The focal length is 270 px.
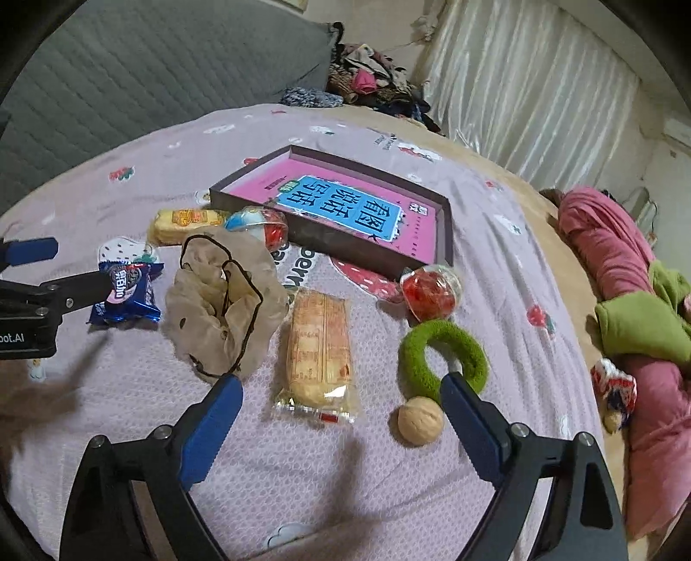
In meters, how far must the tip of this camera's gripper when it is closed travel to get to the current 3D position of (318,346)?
0.04

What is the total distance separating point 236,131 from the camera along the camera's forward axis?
0.50 metres

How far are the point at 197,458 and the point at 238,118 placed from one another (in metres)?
0.81

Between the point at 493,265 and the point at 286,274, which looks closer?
the point at 286,274

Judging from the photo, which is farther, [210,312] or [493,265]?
[493,265]

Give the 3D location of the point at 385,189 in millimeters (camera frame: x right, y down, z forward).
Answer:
(75, -198, 434)

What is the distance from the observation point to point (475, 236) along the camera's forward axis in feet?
1.30

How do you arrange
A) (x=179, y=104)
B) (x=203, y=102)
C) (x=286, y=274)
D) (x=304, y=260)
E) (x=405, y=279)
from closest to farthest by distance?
(x=405, y=279), (x=286, y=274), (x=304, y=260), (x=179, y=104), (x=203, y=102)

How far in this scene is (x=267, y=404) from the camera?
0.15 meters

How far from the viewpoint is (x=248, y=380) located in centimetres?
16.2

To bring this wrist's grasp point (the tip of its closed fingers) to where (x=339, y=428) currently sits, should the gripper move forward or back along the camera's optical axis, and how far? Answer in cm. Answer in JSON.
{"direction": "forward", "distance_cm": 2.6}

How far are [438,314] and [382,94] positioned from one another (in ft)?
6.08

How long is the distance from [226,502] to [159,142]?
25.41 inches

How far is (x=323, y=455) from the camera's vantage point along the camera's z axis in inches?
5.56

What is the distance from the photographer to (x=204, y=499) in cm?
10.2

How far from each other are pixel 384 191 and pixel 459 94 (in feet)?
7.39

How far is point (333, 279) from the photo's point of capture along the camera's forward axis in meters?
0.26

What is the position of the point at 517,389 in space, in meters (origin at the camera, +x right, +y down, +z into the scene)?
(0.168, 0.085, 0.206)

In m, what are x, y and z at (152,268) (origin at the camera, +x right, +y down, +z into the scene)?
(-0.175, -0.031, 0.197)

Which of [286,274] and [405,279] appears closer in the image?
[405,279]

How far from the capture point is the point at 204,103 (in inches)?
24.22

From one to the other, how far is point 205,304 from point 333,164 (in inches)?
14.69

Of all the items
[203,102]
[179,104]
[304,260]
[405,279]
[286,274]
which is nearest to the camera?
[405,279]

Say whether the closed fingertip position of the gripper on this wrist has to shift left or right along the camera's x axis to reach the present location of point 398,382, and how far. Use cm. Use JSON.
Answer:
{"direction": "right", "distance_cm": 4.0}

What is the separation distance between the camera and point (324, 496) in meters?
0.12

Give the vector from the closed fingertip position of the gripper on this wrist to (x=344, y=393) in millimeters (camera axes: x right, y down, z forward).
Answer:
(0, 18, 21)

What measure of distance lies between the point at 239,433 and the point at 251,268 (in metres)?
0.10
